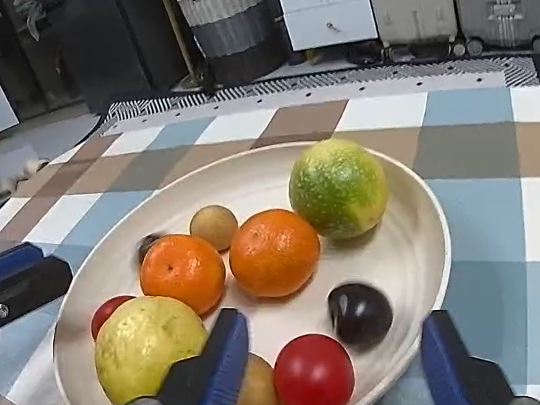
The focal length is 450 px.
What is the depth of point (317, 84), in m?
1.709
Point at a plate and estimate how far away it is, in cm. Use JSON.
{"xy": [405, 256], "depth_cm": 22.0}
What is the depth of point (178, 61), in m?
2.130
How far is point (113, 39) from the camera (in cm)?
193.0
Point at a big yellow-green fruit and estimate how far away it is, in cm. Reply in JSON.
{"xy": [147, 336], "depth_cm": 15.7}
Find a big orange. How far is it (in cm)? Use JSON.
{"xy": [274, 246], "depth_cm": 20.5}
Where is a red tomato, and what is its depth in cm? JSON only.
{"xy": [314, 369], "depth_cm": 15.4}
